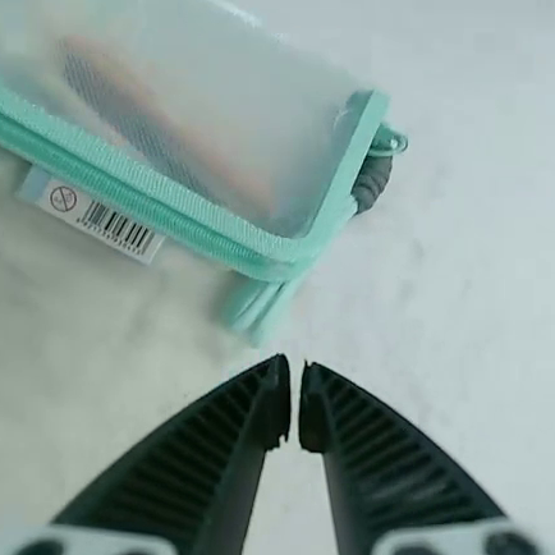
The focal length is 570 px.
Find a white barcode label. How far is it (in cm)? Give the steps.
Position in the image: (59, 198)
Edges: (82, 231), (98, 203)
Size in pixels = sqrt((98 - 82)^2 + (231 - 203)^2) = 32 px
Physical size ≈ 1.3 cm
Distance from the camera = focal length * physical size / size in pixels = 570 * 1.3 / 32 = 23.2 cm
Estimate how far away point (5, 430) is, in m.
0.22
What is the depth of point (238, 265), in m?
0.24
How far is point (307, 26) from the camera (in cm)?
31.7
